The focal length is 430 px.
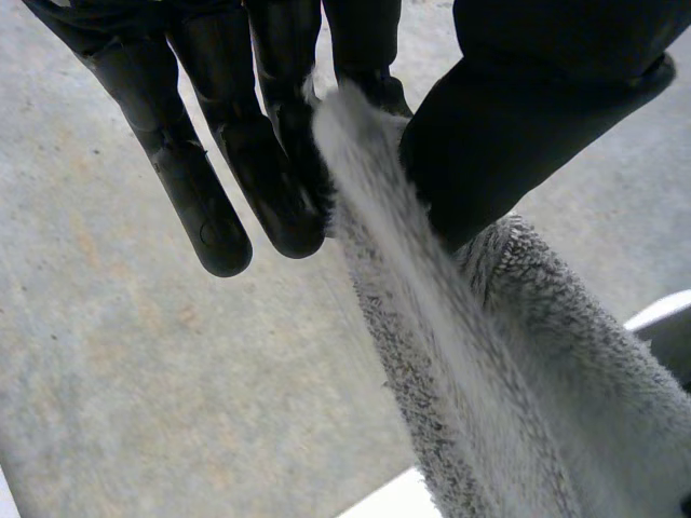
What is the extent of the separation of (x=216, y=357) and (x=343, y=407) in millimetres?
231

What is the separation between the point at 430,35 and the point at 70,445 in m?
1.03

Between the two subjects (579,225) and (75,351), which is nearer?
(75,351)

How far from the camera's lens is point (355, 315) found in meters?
0.77

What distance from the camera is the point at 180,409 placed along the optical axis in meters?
0.68

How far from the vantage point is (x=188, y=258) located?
72.7cm

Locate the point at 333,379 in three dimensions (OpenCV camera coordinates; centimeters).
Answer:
(-2.3, 20.2, 73.4)

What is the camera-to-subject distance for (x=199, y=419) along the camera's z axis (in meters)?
0.68

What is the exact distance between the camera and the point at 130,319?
690mm

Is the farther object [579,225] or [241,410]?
[579,225]

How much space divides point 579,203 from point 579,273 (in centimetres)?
15.8

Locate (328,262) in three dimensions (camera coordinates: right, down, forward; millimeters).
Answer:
(-33, 0, 777)

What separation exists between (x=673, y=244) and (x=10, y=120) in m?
1.34

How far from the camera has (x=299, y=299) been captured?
75.2 cm

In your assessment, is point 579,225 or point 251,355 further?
point 579,225

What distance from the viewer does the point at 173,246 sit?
2.387 feet

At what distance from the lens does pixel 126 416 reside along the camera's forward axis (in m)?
0.66
